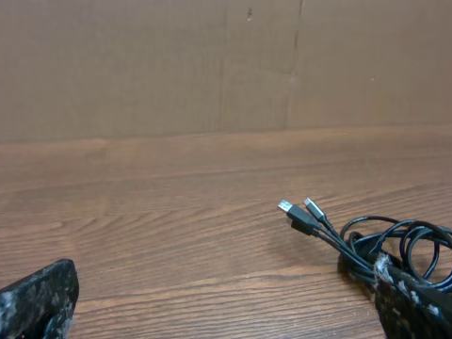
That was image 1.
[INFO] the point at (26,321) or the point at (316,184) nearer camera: The point at (26,321).
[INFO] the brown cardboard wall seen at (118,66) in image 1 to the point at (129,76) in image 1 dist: 2.4 cm.
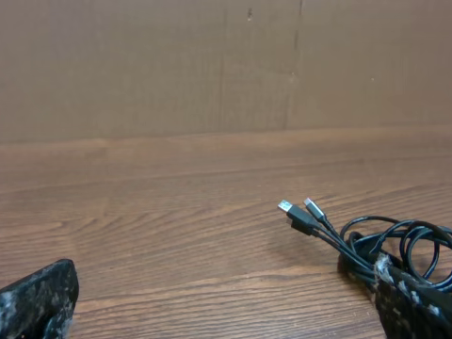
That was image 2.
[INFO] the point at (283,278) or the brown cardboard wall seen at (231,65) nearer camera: The point at (283,278).
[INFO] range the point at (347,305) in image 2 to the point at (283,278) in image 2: 6.3 cm.
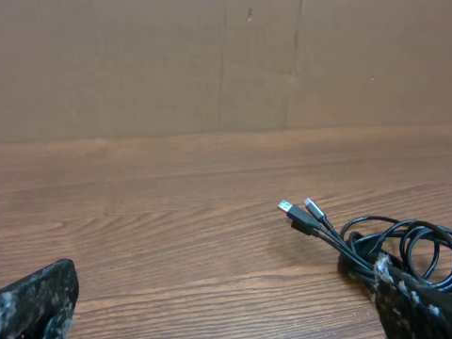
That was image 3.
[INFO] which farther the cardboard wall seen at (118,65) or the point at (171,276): The cardboard wall seen at (118,65).
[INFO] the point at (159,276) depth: 30.7 cm.
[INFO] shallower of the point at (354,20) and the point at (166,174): The point at (166,174).
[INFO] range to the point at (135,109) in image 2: 57.7 cm.
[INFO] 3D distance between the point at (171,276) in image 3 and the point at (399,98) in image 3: 66.5 cm.
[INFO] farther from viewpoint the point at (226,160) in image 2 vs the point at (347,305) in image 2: The point at (226,160) in image 2.
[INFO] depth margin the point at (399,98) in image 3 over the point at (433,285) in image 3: 41.3 cm.
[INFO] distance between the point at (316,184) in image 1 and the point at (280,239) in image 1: 14.9 cm.
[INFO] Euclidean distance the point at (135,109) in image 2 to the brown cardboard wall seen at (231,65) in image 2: 19.9 cm.
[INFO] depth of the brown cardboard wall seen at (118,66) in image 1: 53.5 cm.
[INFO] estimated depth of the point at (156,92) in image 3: 57.2 cm.
